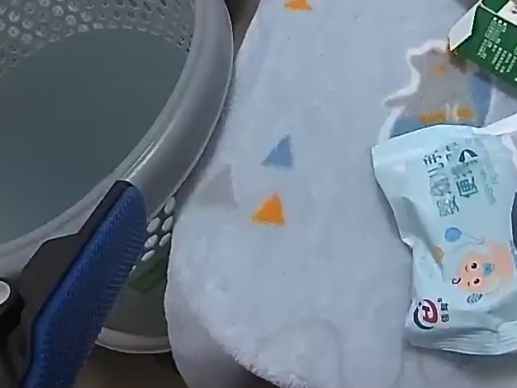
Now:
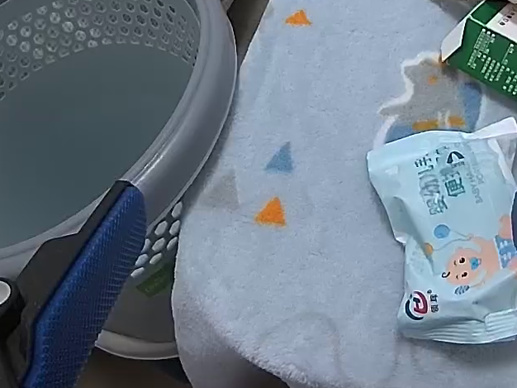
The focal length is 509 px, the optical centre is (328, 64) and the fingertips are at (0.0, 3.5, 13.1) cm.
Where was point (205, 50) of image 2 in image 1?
[200, 36]
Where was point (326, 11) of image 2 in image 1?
out of view
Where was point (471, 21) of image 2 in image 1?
[481, 8]
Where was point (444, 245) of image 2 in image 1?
[454, 249]
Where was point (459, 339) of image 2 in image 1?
[470, 350]
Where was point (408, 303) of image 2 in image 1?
[416, 311]
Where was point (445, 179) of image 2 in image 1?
[457, 179]
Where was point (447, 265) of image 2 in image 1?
[458, 271]
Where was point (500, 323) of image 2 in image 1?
[513, 333]
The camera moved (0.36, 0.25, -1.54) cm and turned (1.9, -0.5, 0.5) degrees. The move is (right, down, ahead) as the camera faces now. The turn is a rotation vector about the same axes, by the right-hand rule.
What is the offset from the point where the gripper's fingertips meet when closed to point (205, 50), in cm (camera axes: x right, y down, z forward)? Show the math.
Same point in image 1: (200, 36)
Lens distortion: small
Without the rotation = (200, 36) rotated by (-1.9, 0.5, -0.5) degrees = (205, 54)
Disparity in y = 54 - 50 = 4 px, too small to triangulate
Estimated depth: about 26.5 cm
Right of the camera: about -6.6 cm
Down from the camera: about -0.7 cm
Offset = (right, down, depth) - fingertips = (-6.6, -0.7, 26.5) - (0.0, 3.5, 13.1) = (-6.6, -4.2, 13.4) cm
If I closed now, would that point be between the fingertips? no
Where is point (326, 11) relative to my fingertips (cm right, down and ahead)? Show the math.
Same point in image 1: out of view, so can't triangulate
Estimated depth: about 32.6 cm
Right of the camera = (x - centre x) * depth / focal length = (326 - 328) * 32.6 / 509 = -0.1 cm
Down from the camera = (y - centre y) * depth / focal length = (11 - 64) * 32.6 / 509 = -3.4 cm
Offset = (right, down, depth) - fingertips = (-0.1, -3.4, 32.6) - (0.0, 3.5, 13.1) = (-0.1, -6.9, 19.5) cm
If I closed now, would that point be between the fingertips? no
